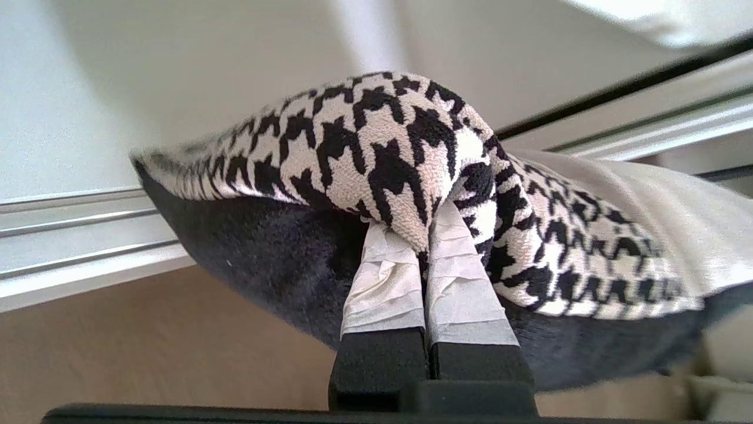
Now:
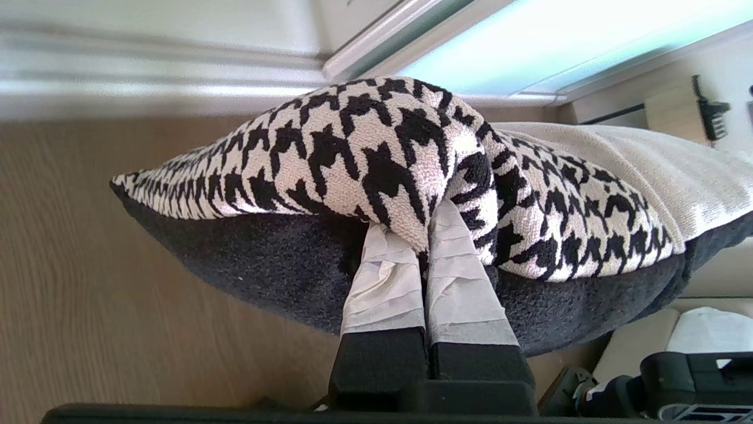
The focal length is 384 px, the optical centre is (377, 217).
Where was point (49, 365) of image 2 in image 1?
out of view
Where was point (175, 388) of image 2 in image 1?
out of view
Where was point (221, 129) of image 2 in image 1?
hidden
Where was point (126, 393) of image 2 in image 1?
out of view
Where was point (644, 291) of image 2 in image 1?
moved
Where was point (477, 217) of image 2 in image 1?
moved
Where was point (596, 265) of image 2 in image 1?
moved
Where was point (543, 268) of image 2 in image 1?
moved
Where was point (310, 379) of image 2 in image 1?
out of view
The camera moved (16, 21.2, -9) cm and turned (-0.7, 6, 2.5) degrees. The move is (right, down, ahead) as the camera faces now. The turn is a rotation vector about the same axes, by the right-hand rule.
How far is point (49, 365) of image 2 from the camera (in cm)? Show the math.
Same point in image 1: out of view, so can't triangulate
Estimated depth ≈ 52.9 cm
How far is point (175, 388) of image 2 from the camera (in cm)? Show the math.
Same point in image 1: out of view, so can't triangulate
Estimated depth ≈ 62.9 cm
